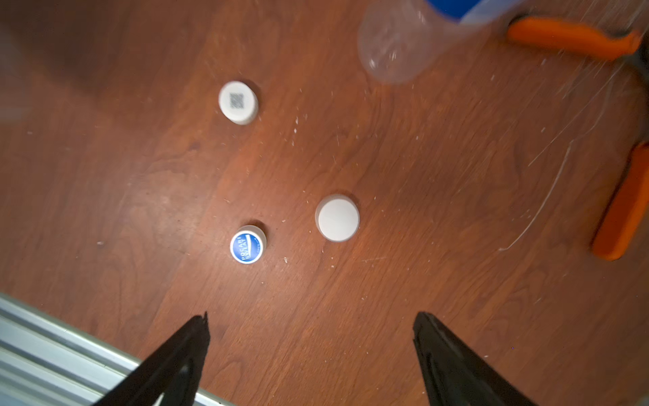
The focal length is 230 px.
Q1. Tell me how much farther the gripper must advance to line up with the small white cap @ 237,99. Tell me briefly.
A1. 142 mm along the approach axis.

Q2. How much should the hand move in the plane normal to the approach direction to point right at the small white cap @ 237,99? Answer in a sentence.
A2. Go 65 mm left and 73 mm up.

